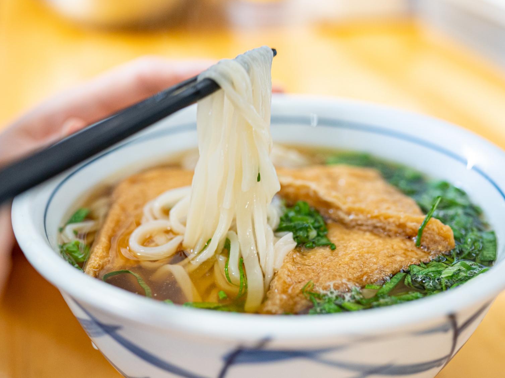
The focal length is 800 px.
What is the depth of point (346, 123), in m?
0.409
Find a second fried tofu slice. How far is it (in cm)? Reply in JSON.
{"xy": [340, 265], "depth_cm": 32.3}
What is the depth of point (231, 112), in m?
0.326
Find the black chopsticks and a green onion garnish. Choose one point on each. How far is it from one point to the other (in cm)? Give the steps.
Black chopsticks: at (93, 139), depth ≈ 26.3 cm
Green onion garnish: at (426, 221), depth ≈ 33.8 cm
Difference in the image plane ≈ 13.0 cm
Depth difference = 33.8 − 26.3 = 7.5 cm
Distance = √(difference in the image plane² + depth difference²) = √(13.0² + 7.5²) = 15.0 cm
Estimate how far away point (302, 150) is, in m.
0.426
